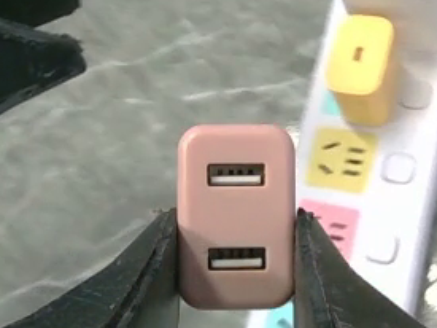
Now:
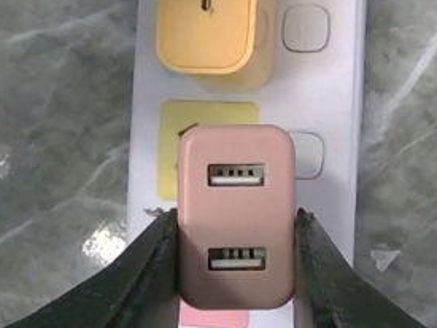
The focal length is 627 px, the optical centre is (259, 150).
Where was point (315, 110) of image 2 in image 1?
[413, 143]
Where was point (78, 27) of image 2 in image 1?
[270, 90]
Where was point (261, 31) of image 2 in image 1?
[386, 79]
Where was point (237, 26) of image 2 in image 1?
[372, 70]
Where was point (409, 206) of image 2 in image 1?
out of view
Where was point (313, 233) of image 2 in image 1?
on the gripper
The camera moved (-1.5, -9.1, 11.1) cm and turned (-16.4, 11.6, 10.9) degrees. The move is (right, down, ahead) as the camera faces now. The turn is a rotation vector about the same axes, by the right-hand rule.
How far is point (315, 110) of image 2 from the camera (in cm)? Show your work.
Same point in image 1: (413, 143)
Lens distortion: small
With the camera's turn undone = (413, 143) rotated by (16.4, -11.6, -10.9) degrees = (266, -57)
Disparity in y = -57 - 110 = -167 px
Pixels from centre = -57 - 150 = -207 px
Depth = (focal length * move down - pixels from centre * move ahead) / disparity = (627 * (-9.1) - (-207) * 11.1) / (-167) = (-5705.7 - (-2297.7)) / (-167) = -3408 / (-167) = 20.4 cm
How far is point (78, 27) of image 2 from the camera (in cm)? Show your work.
Same point in image 1: (270, 90)
Lens distortion: small
With the camera's turn undone = (270, 90) rotated by (16.4, -11.6, -10.9) degrees = (107, -93)
Disparity in y = -93 - 27 = -120 px
Pixels from centre = -93 - 150 = -243 px
Depth = (focal length * move down - pixels from centre * move ahead) / disparity = (627 * (-9.1) - (-243) * 11.1) / (-120) = (-5705.7 - (-2697.3)) / (-120) = -3008.4 / (-120) = 25.1 cm
